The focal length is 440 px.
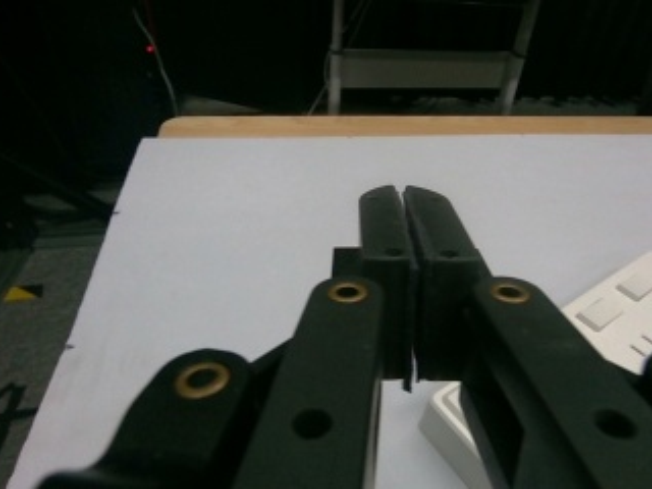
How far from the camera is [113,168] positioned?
177.5 centimetres

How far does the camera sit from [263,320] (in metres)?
0.271

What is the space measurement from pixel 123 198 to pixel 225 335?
0.181 metres

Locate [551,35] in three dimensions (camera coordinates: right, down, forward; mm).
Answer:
(1268, -1178, 2366)

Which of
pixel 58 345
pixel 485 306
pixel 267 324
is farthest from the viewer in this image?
pixel 58 345

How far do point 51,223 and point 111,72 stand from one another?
54.1 cm

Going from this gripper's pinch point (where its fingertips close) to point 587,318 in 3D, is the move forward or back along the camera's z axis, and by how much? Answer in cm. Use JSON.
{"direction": "forward", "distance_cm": 13.1}

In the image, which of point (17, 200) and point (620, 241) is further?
point (17, 200)

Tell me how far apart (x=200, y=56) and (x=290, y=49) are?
0.404 m

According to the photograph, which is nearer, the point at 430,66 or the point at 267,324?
the point at 267,324

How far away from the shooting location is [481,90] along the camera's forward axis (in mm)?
2422

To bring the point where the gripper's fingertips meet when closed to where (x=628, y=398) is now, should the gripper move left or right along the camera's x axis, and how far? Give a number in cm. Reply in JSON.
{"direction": "right", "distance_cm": 1.7}

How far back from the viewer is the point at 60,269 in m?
1.349

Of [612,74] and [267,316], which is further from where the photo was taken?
[612,74]

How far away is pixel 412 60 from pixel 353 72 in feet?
0.878

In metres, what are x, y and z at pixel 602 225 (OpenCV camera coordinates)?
(0.239, -0.017, 0.360)

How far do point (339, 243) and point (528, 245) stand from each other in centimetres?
15.0

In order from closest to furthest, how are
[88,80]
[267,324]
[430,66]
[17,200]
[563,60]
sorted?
[267,324], [17,200], [88,80], [430,66], [563,60]

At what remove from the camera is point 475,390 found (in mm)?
79

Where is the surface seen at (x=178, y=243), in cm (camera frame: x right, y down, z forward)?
(-10.5, -0.1, 32.9)

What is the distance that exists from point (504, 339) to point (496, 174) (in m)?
0.400

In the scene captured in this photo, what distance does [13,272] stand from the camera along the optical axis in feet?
4.386

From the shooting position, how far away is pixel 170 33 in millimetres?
1985

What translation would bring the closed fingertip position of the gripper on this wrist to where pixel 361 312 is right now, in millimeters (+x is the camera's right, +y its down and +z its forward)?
(-15, 9, -38)

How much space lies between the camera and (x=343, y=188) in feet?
1.304

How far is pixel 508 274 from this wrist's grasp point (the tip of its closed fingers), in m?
0.228

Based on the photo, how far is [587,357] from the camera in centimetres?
5.8
